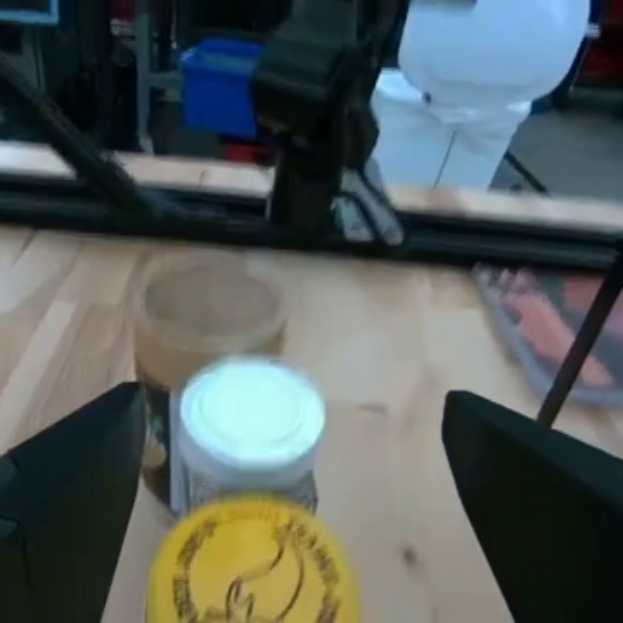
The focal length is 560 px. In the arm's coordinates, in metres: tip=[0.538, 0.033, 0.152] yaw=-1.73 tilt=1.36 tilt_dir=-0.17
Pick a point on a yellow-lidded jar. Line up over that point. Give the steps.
Yellow-lidded jar: pixel (251, 565)
Going straight down, the gripper lands at: (277, 545)
Gap right in the image ≈ -0.005 m
Gap up in the image ≈ -0.005 m
Image right, in the arm's axes = (cos(yaw), sin(yaw)) = (cos(-1.73), sin(-1.73)) = (-0.159, -0.987)
Image up, in the arm's axes = (-sin(yaw), cos(yaw)) = (0.987, -0.159)
Move = gap right × image right + gap up × image up = -0.005 × (-0.159, -0.987) + (-0.005) × (0.987, -0.159) = (-0.004, 0.006) m
Goal = tip + move = (0.538, 0.033) + (-0.004, 0.006) = (0.534, 0.039) m
Length of the move = √((-0.004)² + 0.006²) = 0.007 m
Already lined up (within 0.02 m)? 0.007 < 0.02, so yes
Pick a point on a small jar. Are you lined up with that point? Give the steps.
Small jar: pixel (251, 417)
Going straight down, the gripper lands at: (277, 545)
Gap right in the image ≈ -0.006 m
Gap up in the image ≈ 0.043 m
Image right, in the arm's axes = (cos(yaw), sin(yaw)) = (cos(-1.73), sin(-1.73)) = (-0.159, -0.987)
Image up, in the arm's axes = (-sin(yaw), cos(yaw)) = (0.987, -0.159)
Move = gap right × image right + gap up × image up = -0.006 × (-0.159, -0.987) + 0.043 × (0.987, -0.159) = (0.043, -0.001) m
Goal = tip + move = (0.538, 0.033) + (0.043, -0.001) = (0.581, 0.032) m
Length of the move = √(0.043² + (-0.001)²) = 0.043 m
Lined up (within 0.02 m)? 0.043 ≥ 0.02, so no
